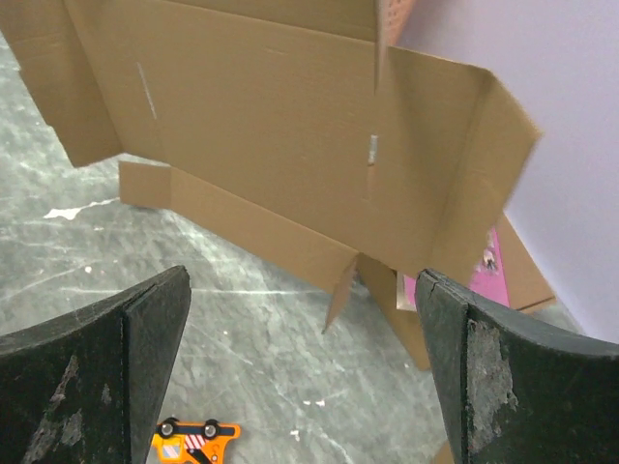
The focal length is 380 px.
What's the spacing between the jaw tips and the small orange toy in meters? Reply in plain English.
0.300 m, roughly.
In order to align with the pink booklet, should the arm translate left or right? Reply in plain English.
For the pink booklet, it's right.
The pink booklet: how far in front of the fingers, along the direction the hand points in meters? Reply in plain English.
Still 0.140 m.
